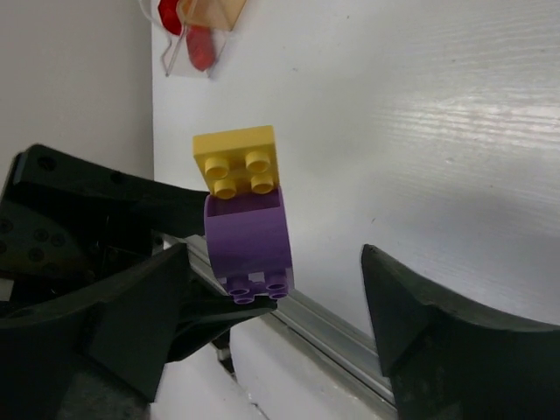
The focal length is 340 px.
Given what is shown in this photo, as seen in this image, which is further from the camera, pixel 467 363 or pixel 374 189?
pixel 374 189

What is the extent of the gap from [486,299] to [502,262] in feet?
0.097

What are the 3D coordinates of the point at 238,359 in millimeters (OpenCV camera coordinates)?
(-73, 225, 507)

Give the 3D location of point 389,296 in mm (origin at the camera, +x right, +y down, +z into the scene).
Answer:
(32, 27, 106)

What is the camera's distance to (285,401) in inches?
16.70

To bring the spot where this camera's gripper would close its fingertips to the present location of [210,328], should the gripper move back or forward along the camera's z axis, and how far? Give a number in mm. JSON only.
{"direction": "forward", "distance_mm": 35}

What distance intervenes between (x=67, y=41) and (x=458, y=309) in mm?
772

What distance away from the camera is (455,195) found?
242mm

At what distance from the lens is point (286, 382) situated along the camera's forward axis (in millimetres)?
419

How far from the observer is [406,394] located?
9.1 centimetres

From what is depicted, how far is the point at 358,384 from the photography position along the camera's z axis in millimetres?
341

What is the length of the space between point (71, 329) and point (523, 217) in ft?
0.780

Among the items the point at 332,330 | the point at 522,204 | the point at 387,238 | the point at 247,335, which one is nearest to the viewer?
the point at 522,204

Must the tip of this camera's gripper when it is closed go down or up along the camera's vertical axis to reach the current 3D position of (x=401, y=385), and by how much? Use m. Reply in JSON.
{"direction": "down", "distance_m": 0.031}

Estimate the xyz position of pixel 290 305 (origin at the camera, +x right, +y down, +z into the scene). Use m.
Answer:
(0.003, 0.117, 0.409)

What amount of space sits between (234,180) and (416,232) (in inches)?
7.03

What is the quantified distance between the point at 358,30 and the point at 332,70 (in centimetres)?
4.1

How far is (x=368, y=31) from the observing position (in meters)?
0.282

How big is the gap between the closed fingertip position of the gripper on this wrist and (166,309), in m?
0.050

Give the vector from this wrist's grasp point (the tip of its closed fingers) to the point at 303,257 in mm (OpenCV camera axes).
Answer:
(23, 36, 229)

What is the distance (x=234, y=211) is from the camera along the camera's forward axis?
0.141 meters

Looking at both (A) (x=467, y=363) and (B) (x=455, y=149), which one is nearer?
(A) (x=467, y=363)

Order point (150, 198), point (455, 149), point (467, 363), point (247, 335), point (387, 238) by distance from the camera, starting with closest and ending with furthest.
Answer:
point (467, 363) → point (150, 198) → point (455, 149) → point (387, 238) → point (247, 335)

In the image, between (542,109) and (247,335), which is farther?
(247,335)

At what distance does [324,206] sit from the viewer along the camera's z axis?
344mm

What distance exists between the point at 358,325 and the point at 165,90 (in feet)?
1.739

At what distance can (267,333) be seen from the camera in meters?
0.438
